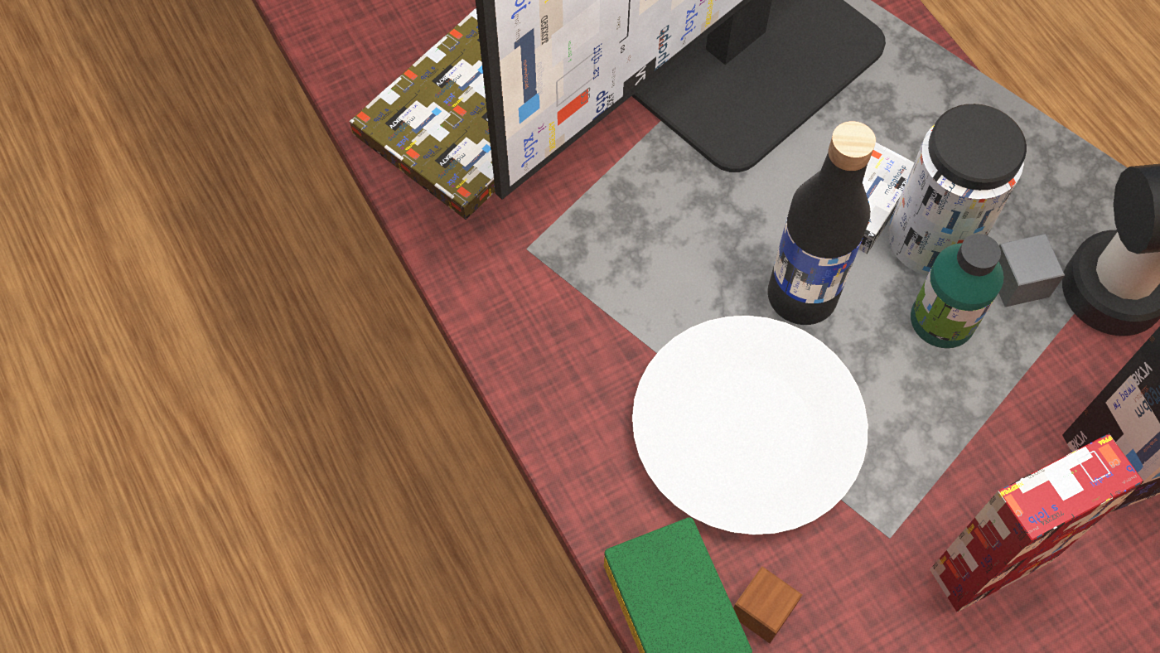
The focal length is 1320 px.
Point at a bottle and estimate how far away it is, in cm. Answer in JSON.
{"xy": [958, 292], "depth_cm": 102.8}
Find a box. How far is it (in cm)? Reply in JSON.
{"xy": [1034, 521], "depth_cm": 84.5}
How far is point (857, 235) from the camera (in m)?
0.990
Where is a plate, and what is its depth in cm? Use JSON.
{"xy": [750, 424], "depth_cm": 106.8}
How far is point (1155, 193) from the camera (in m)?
0.968
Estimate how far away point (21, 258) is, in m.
1.916
